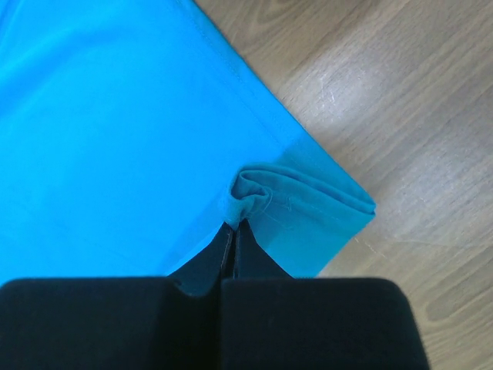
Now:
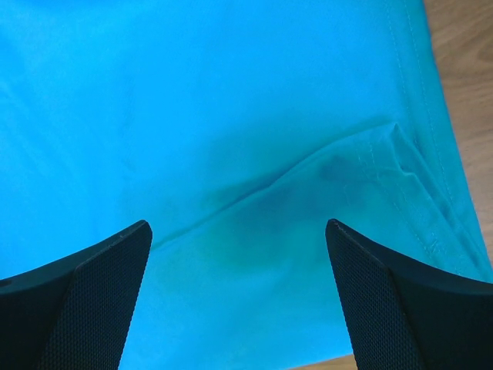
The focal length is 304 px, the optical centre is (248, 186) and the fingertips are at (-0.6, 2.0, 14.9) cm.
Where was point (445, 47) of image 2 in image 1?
[233, 27]
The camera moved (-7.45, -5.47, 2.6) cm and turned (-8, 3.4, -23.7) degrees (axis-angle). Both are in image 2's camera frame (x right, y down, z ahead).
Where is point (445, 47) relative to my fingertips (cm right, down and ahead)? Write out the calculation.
Match in image 1: (233, 27)
Lens distortion: small
With the camera's turn undone = (233, 27) rotated by (8, -3.4, 23.7) degrees = (293, -26)
Disparity in x = 293 - 445 = -152 px
Pixels from centre = 293 - 248 = 45 px
Depth = (focal length * move right - pixels from centre * move ahead) / disparity = (304 * (-7.45) - 45 * 2.6) / (-152) = (-2264.8 - 117) / (-152) = -2381.8 / (-152) = 15.7 cm
Right of the camera ~ 10.4 cm
Down from the camera ~ -7.3 cm
Offset = (right, down, depth) - fingertips = (10.4, -7.3, 15.7) - (-0.6, 2.0, 14.9) = (11.0, -9.3, 0.8) cm
Between the fingers? no
